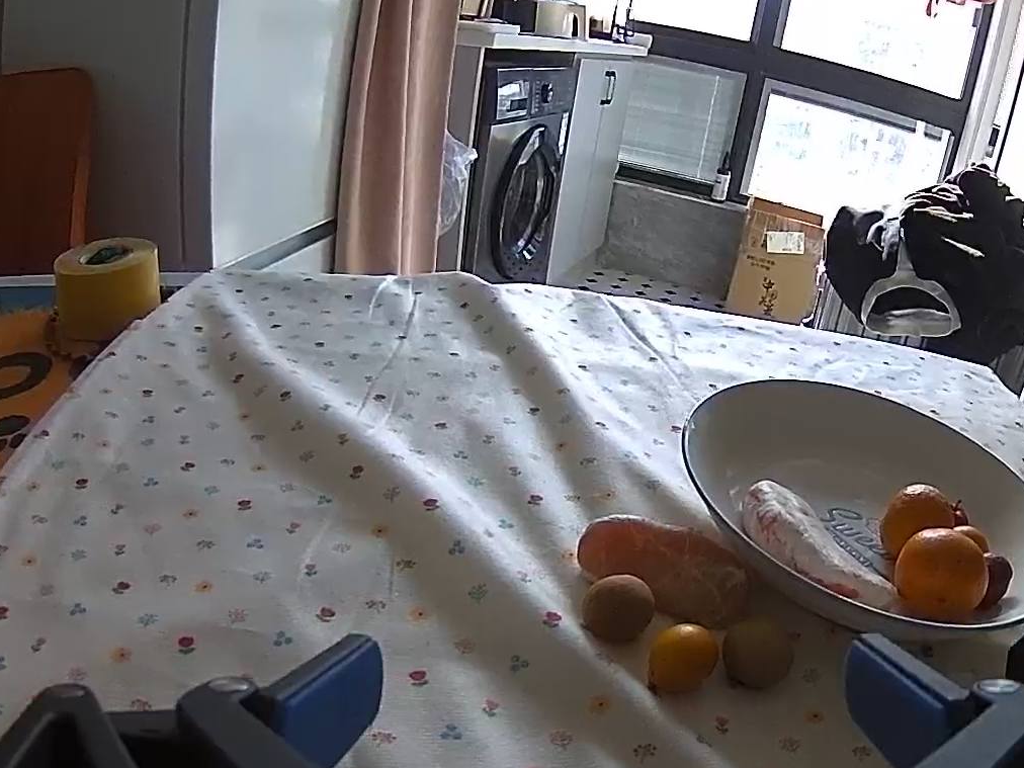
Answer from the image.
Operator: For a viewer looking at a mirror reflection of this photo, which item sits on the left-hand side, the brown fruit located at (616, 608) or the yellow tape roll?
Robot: The brown fruit.
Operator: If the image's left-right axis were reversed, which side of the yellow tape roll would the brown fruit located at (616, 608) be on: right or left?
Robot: Left.
